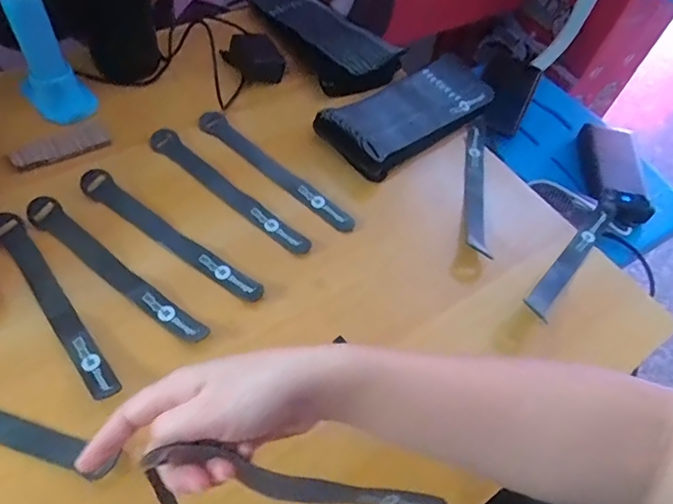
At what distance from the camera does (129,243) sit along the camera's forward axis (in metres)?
0.455

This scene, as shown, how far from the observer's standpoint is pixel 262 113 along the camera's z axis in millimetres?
584

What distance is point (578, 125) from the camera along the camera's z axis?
85.4 centimetres

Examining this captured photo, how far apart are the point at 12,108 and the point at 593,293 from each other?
0.629 metres

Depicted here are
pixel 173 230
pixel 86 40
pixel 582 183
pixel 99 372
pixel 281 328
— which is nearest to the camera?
pixel 99 372

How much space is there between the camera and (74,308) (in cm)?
41.7

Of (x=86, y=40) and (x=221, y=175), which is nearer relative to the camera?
(x=221, y=175)

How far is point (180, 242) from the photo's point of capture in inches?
18.23

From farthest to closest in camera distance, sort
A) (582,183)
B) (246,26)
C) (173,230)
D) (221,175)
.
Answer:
(582,183)
(246,26)
(221,175)
(173,230)

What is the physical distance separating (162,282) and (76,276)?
71mm

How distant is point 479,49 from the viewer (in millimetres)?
1621

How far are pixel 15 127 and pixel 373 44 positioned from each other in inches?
16.88

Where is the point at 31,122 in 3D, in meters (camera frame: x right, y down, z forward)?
(-0.318, -0.136, 0.541)

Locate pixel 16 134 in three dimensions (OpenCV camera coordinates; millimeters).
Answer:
(-324, -119, 524)

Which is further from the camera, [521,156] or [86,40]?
[521,156]

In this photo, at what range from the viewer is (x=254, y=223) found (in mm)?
486

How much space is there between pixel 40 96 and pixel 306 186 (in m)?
0.302

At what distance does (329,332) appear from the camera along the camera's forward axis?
1.408 feet

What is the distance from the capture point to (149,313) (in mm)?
418

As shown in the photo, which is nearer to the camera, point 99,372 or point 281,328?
point 99,372

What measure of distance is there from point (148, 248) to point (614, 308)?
1.474ft

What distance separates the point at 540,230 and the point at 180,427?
1.404 ft

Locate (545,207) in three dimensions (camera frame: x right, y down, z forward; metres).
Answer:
(0.226, -0.049, 0.561)
